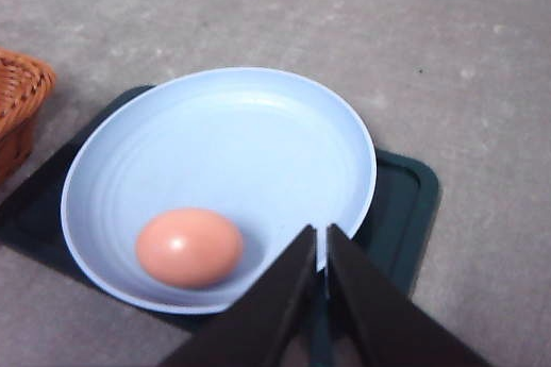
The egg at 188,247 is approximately 5.7 cm in width.
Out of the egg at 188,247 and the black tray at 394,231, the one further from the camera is the black tray.
